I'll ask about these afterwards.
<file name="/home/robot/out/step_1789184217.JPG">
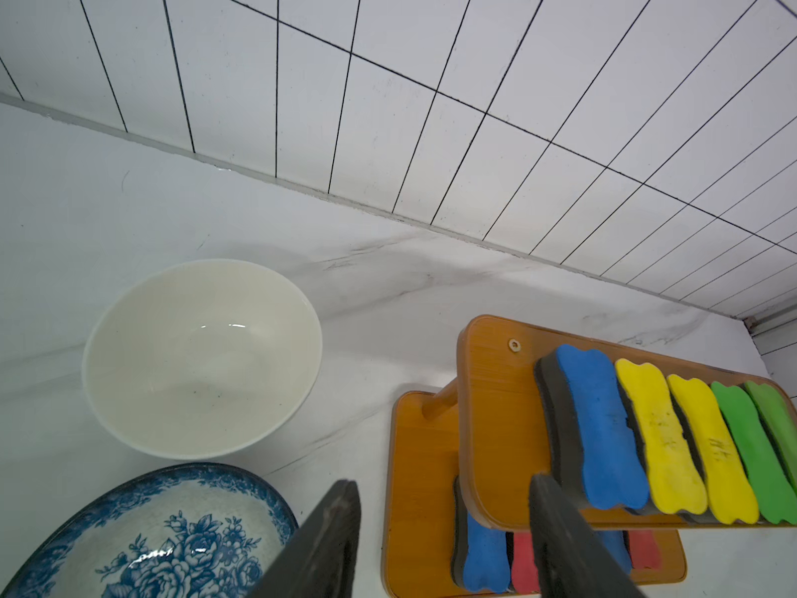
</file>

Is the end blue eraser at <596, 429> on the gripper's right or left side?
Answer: right
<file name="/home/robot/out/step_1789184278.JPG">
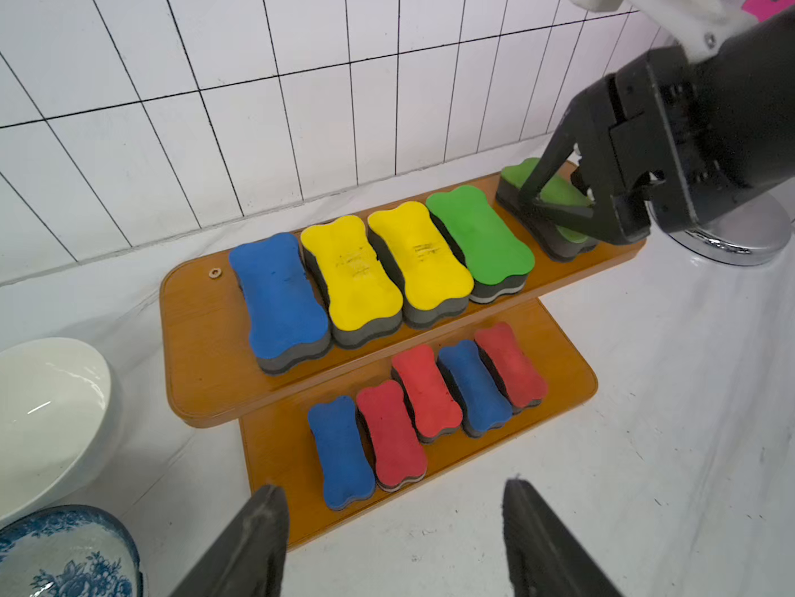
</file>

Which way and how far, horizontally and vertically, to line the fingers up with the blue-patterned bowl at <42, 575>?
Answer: left 212 millimeters and down 170 millimeters
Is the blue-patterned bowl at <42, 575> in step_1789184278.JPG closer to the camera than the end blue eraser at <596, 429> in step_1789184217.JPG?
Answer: no
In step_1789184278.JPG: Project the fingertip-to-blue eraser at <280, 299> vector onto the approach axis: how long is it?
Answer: 100 millimeters
